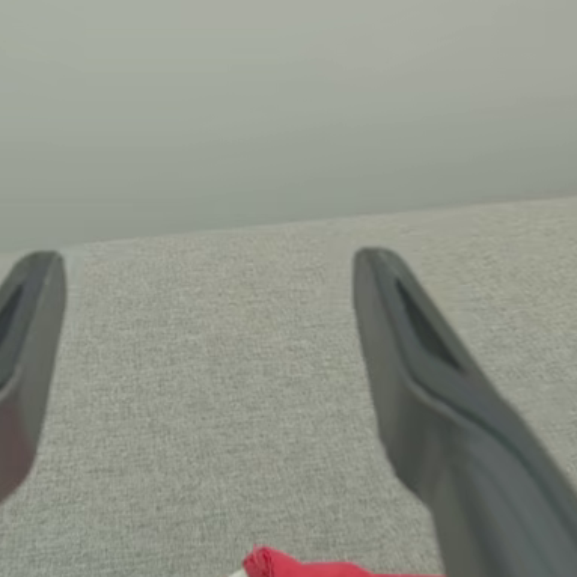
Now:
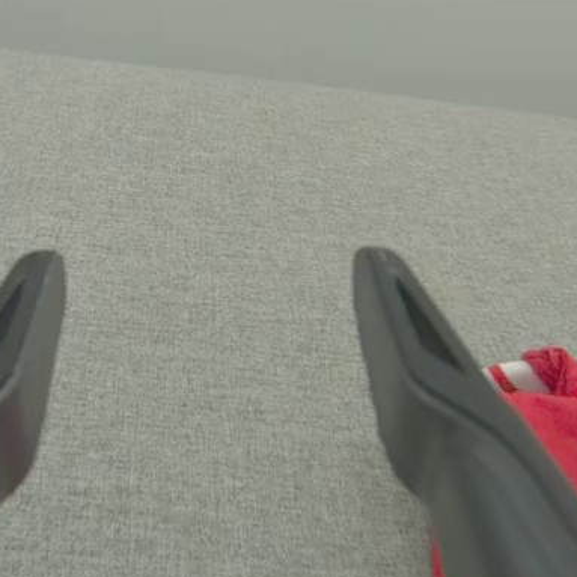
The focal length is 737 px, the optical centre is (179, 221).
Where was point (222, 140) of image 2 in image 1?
[204, 318]
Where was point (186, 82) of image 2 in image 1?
[161, 256]
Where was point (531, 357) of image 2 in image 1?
hidden
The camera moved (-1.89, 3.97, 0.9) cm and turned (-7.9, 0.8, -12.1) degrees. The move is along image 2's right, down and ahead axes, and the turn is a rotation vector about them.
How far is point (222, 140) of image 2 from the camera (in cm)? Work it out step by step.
In image 1: (204, 318)
Lens distortion: small
Corrected for the turn = (204, 318) rotated by (7.9, -0.8, 12.1) degrees = (184, 219)
Parallax in y = 219 − 140 = 79 px
Pixels from centre = 219 − 221 = -2 px
Depth = (focal length × move down − pixels from centre × move ahead) / parallax = (737 × 3.97 − (-2) × 0.9) / 79 = (2925.89 − (-1.8)) / 79 = 2927.69 / 79 = 37.1 cm
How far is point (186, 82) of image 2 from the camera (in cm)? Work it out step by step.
In image 1: (161, 256)
Lens distortion: small
Corrected for the turn = (161, 256) rotated by (7.9, -0.8, 12.1) degrees = (154, 149)
Parallax in y = 149 − 82 = 67 px
Pixels from centre = 149 − 221 = -72 px
Depth = (focal length × move down − pixels from centre × move ahead) / parallax = (737 × 3.97 − (-72) × 0.9) / 67 = (2925.89 − (-64.8)) / 67 = 2990.69 / 67 = 44.6 cm
